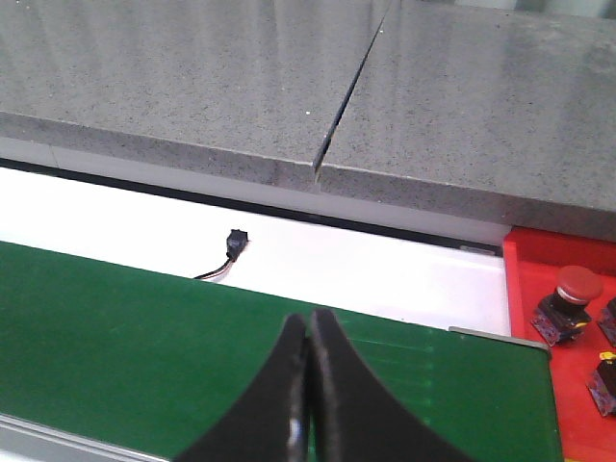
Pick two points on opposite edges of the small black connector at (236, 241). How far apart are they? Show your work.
Physical span ≈ 3.5 cm
Edges: (228, 256), (242, 231)
Apparent span = √((242 - 228)² + (256 - 231)²) = 29 px
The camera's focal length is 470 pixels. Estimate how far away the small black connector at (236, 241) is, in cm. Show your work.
Depth = focal length × physical span / apparent span = 470 × 3.5 / 29 = 56.7 cm
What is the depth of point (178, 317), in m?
0.392
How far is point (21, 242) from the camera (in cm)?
55.5
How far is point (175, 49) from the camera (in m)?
0.746
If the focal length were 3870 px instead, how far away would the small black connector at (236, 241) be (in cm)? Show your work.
Depth = focal length × physical span / apparent span = 3870 × 3.5 / 29 = 467.1 cm
